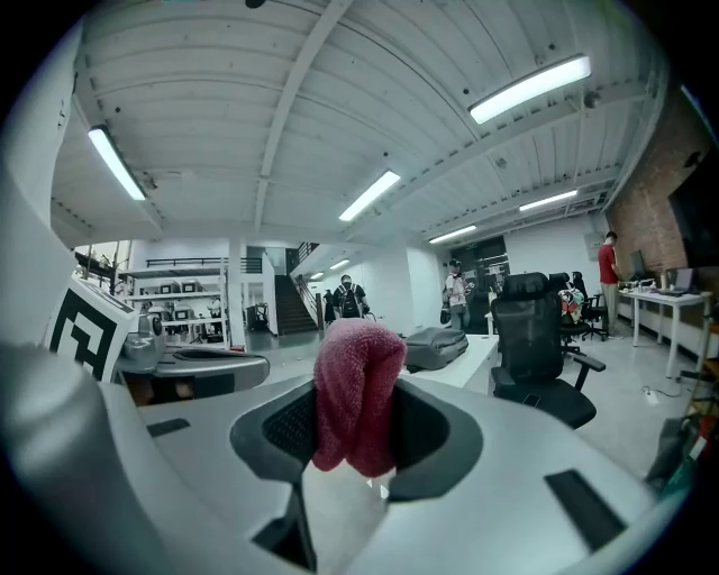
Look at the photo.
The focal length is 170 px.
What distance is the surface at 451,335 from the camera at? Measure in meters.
The surface at 451,335 has a depth from the camera of 0.923 m.

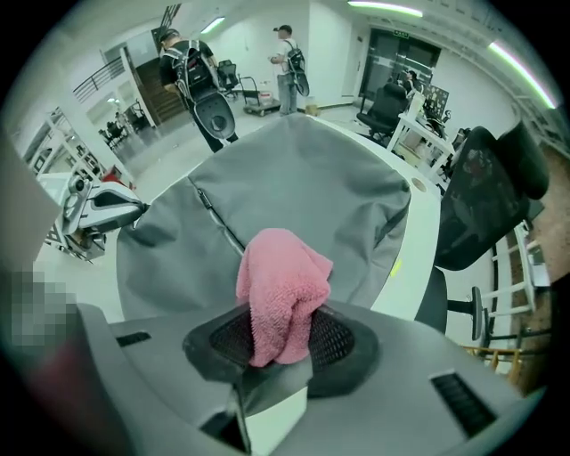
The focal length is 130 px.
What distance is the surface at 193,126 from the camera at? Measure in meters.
The surface at 193,126 has a depth from the camera of 2.311 m.

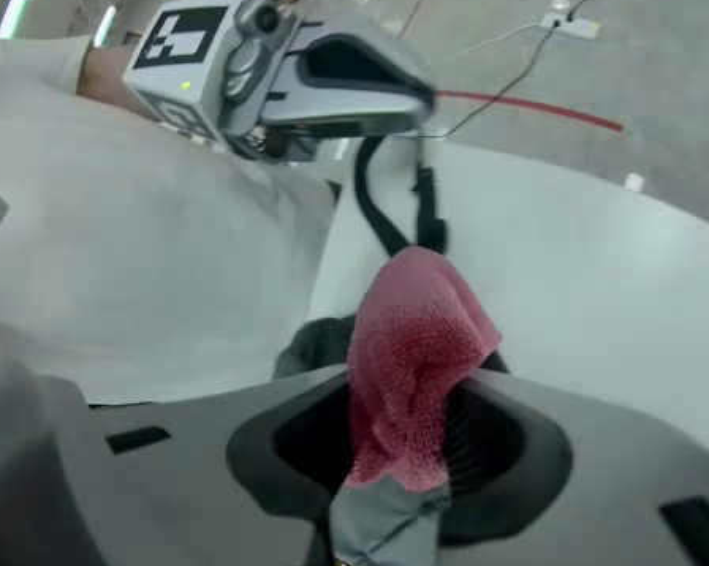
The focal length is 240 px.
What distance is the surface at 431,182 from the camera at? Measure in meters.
The surface at 431,182 has a depth from the camera of 0.175 m.

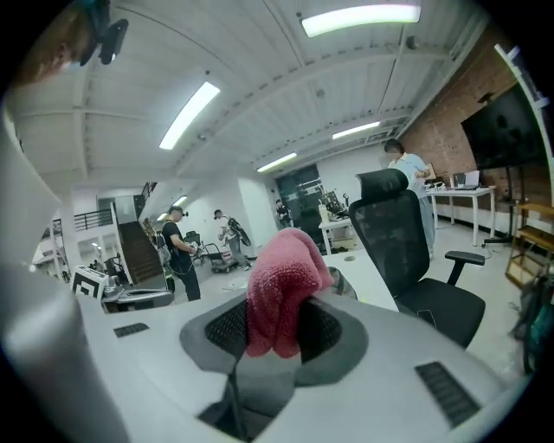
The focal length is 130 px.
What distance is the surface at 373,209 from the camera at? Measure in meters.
The surface at 373,209 has a depth from the camera of 0.580 m.

